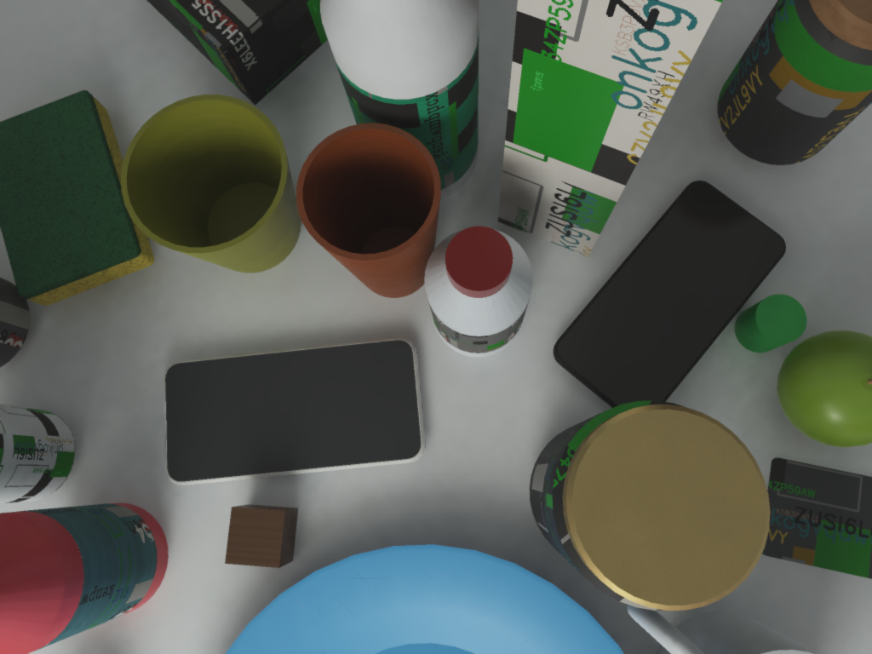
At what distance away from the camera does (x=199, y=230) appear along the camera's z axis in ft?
1.43

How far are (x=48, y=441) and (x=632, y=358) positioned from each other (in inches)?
12.93

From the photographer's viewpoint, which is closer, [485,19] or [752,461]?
[752,461]

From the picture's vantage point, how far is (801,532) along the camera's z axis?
1.299ft

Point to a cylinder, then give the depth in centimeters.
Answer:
(771,324), 38.8 centimeters

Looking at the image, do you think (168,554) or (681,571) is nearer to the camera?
(681,571)

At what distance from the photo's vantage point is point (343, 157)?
0.35 metres

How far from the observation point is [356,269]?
352 millimetres

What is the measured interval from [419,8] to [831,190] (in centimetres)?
29.1

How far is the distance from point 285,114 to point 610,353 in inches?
9.95

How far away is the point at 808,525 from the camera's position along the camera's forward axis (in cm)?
39.7

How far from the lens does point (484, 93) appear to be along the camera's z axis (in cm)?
45.8

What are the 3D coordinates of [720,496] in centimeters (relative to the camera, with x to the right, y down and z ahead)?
(10.3, 6.1, 26.1)

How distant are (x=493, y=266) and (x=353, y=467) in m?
0.16

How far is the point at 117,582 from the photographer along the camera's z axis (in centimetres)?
35.3

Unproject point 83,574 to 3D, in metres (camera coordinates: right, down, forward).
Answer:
(-0.158, 0.111, 0.323)

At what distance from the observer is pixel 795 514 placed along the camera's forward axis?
1.306ft

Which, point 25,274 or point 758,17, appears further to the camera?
point 758,17

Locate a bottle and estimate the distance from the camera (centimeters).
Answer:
(479, 289), 31.7 centimeters
